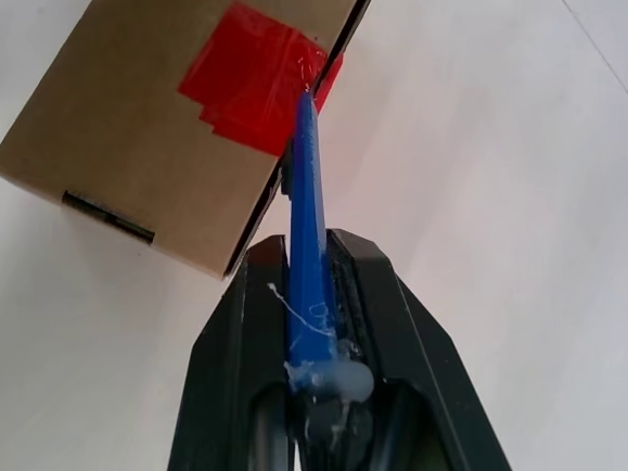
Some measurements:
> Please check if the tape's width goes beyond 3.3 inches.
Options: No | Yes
No
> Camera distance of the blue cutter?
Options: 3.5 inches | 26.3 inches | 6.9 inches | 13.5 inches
3.5 inches
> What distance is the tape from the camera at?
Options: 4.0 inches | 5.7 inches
5.7 inches
